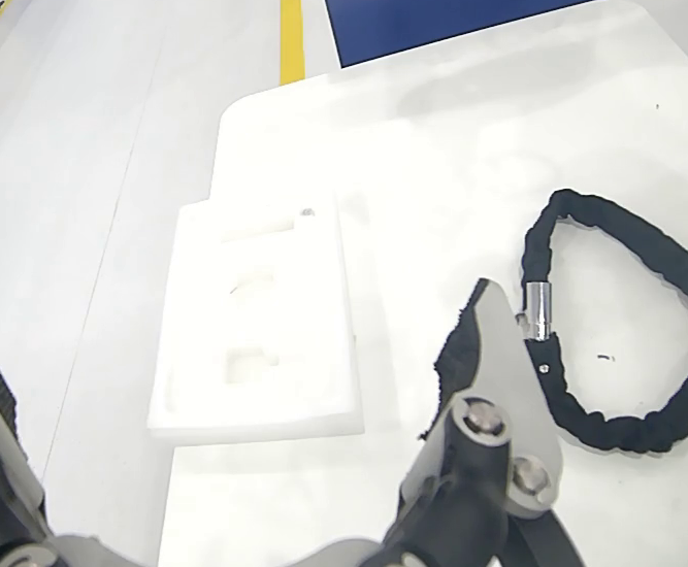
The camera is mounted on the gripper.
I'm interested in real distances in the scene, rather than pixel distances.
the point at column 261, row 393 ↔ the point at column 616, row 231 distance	35.8 cm
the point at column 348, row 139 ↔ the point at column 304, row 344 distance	33.3 cm
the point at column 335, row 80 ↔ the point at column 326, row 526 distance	62.2 cm
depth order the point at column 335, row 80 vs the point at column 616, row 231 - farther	the point at column 335, row 80
